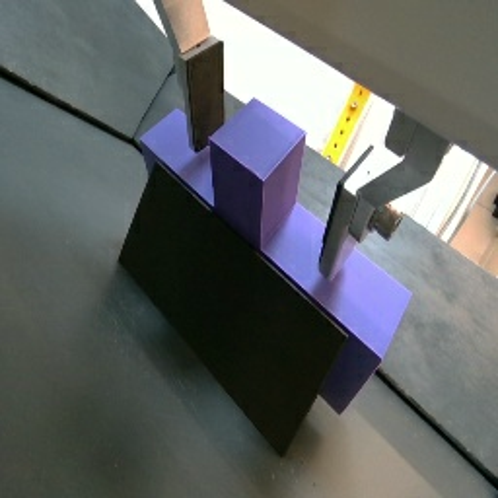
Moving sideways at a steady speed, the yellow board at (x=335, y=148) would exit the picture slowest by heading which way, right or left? Left
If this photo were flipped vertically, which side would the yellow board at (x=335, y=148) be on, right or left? Right
